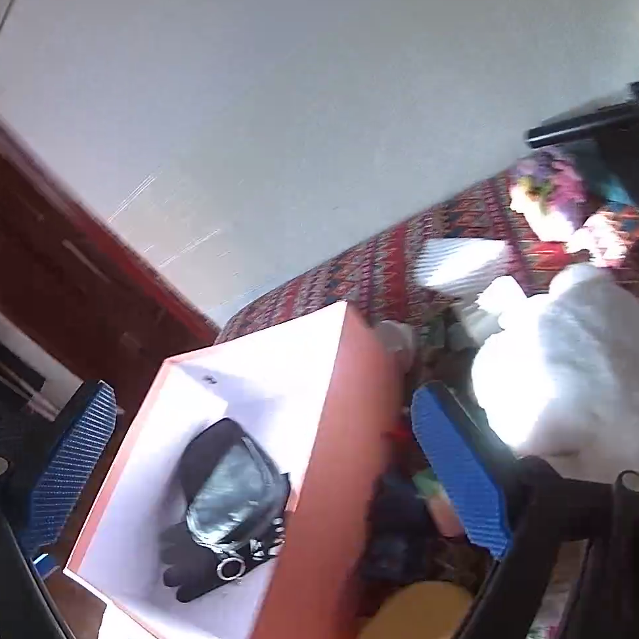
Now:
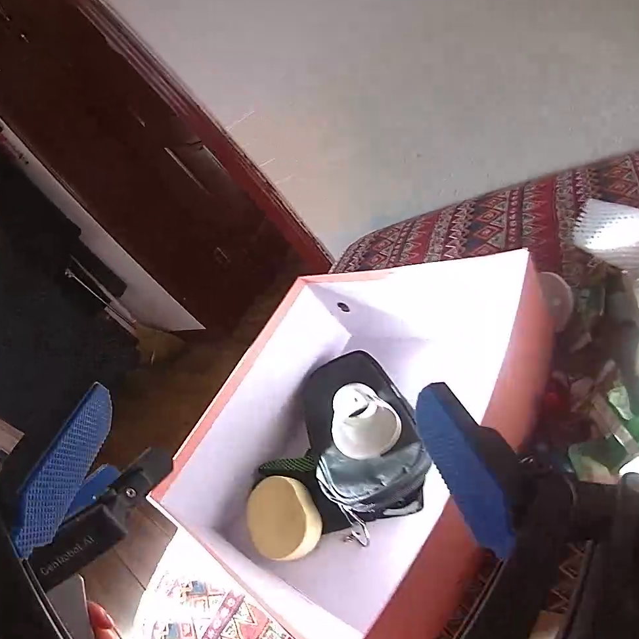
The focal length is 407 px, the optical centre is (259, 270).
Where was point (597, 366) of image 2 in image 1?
hidden
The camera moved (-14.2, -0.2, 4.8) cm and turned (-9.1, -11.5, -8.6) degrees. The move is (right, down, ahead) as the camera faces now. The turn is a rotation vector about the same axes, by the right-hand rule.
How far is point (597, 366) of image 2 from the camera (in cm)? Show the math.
Match in image 1: hidden, so can't triangulate
Depth ≈ 26.9 cm
